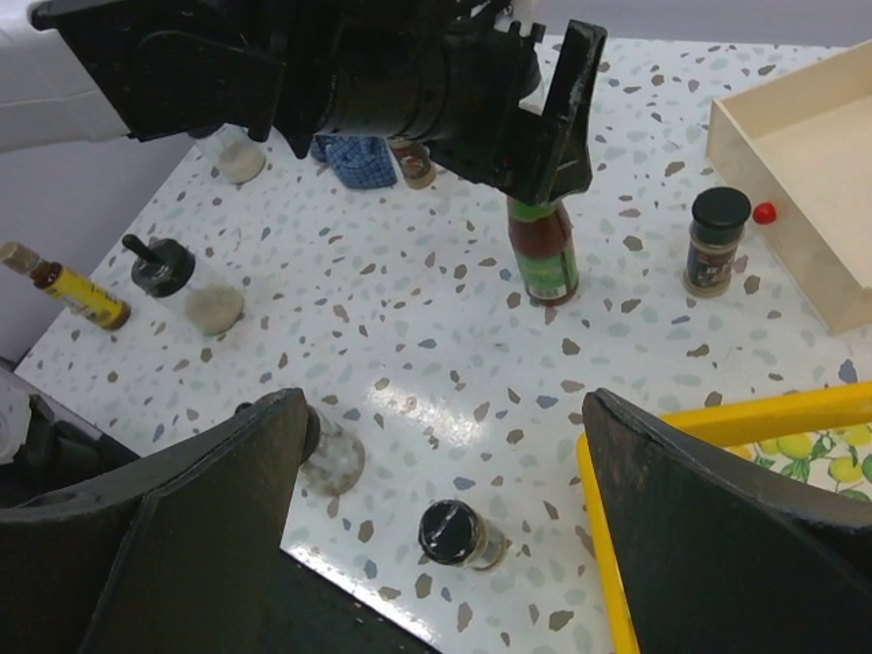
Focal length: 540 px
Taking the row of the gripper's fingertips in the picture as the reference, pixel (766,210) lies above it.
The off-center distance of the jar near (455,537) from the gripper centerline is 7 millimeters to the right.
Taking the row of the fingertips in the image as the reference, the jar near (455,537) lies below it.
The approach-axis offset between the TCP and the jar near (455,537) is 38 millimeters.
